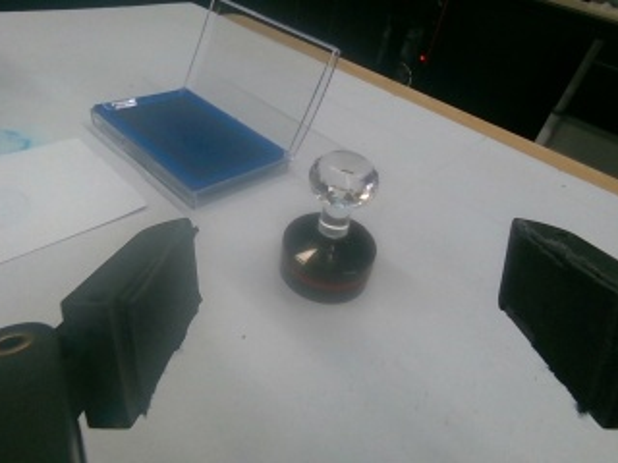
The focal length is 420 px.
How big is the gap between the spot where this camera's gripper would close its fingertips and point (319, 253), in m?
0.108

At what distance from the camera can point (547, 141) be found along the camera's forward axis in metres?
1.585

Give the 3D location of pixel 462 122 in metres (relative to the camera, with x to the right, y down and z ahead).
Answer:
(0.192, -0.136, 0.519)

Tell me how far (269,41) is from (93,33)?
28.5 cm

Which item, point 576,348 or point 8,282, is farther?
point 8,282

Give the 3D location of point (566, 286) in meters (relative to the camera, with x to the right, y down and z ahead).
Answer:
(0.046, 0.010, 0.074)

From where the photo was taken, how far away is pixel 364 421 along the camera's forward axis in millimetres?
181

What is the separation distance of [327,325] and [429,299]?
0.068 meters

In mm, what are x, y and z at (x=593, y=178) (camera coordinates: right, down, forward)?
(304, -57, 440)

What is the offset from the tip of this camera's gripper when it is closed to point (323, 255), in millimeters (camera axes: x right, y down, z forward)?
(-3, 6, 107)

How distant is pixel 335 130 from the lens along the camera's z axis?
0.402m

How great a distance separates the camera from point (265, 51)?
33.4 cm

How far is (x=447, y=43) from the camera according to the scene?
1.897 m

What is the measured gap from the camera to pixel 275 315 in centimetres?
21.8

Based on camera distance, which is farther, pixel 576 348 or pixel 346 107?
pixel 346 107

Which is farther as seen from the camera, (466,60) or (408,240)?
(466,60)

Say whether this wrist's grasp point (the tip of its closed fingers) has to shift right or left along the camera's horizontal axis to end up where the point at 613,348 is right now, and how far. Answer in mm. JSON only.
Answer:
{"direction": "right", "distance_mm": 37}

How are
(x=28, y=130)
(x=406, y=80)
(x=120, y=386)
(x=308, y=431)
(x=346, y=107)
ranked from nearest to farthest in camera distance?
(x=120, y=386) < (x=308, y=431) < (x=28, y=130) < (x=346, y=107) < (x=406, y=80)

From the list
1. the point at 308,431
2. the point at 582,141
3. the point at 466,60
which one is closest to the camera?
the point at 308,431

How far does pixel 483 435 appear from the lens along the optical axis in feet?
0.612

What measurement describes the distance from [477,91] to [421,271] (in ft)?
5.936

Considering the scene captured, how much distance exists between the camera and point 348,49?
1.553 metres

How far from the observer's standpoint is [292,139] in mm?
324

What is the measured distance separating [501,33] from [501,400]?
6.000 ft

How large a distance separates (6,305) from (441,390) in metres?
0.208

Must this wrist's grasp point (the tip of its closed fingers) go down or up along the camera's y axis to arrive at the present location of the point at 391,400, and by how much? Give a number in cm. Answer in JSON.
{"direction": "down", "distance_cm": 7.1}
